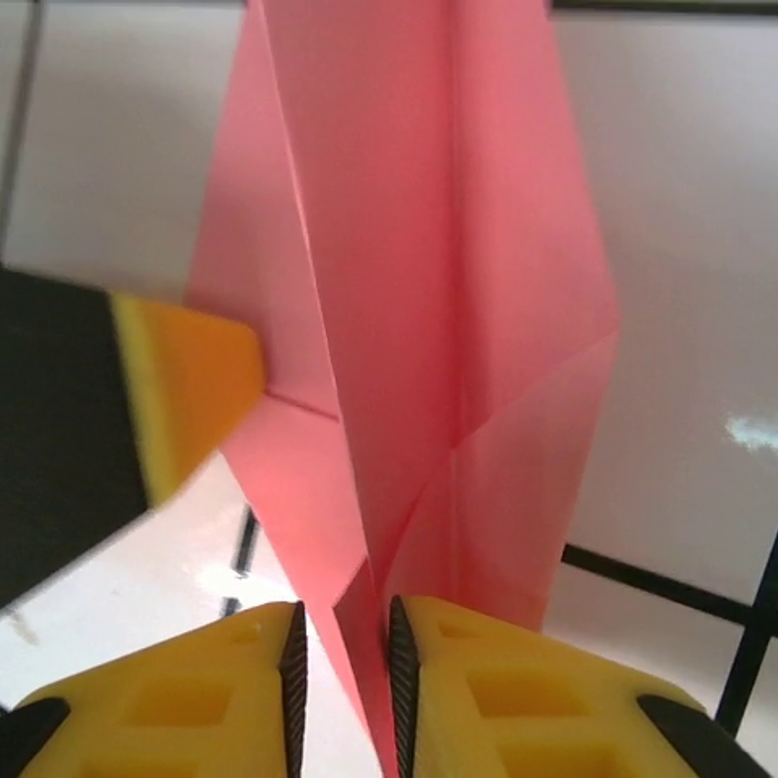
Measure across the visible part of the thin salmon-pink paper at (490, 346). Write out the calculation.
Physical span: about 7.4 cm
Opposite edges: (264, 401), (616, 317)
Span in the image = sqrt((616 - 264)^2 + (401 - 317)^2) = 362 px
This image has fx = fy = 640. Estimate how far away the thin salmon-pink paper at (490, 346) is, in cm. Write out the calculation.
Distance = focal length * physical span / span in the image = 640 * 7.4 / 362 = 13.1 cm
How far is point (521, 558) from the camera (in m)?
0.123
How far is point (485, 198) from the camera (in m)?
0.123
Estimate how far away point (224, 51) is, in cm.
15.0
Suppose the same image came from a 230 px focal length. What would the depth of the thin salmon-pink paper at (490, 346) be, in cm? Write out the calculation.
Distance = focal length * physical span / span in the image = 230 * 7.4 / 362 = 4.7 cm
